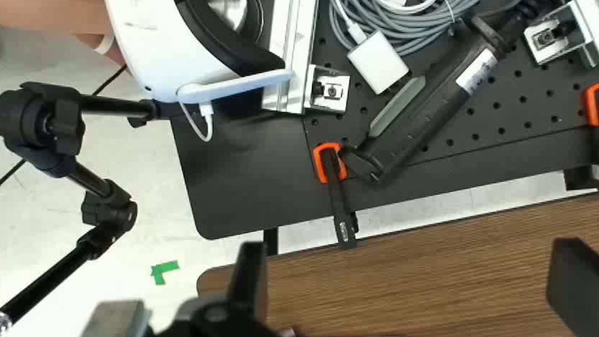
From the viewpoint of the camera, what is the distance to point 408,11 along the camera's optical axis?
1.563ft

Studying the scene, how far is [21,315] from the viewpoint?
386 millimetres

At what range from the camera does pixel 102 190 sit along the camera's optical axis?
1.617ft

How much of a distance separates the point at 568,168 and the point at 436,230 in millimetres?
141

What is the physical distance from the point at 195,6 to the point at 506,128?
0.297 metres

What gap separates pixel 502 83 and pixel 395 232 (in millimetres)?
188

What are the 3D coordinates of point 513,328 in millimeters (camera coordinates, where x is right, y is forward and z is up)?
(230, 545, -172)

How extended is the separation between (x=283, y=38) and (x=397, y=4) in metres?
0.108

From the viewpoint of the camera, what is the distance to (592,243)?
1.662ft

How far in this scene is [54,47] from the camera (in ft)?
4.600

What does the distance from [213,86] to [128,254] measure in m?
1.114

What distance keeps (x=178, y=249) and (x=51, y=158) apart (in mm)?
1059

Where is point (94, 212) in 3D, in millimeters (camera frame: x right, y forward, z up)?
(-198, 518, -43)

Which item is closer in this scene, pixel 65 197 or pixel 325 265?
pixel 325 265

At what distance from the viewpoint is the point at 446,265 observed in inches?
21.67

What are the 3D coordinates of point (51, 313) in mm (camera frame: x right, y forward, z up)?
(-684, 1459, -403)

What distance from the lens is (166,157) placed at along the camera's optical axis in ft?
4.537

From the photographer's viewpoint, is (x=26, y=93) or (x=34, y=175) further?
(x=34, y=175)

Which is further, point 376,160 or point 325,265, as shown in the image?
point 325,265

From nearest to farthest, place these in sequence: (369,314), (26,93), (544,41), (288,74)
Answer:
(26,93), (288,74), (544,41), (369,314)

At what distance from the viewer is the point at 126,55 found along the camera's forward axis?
405 millimetres

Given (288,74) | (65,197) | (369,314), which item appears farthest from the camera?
(65,197)

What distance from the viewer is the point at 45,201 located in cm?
143.8
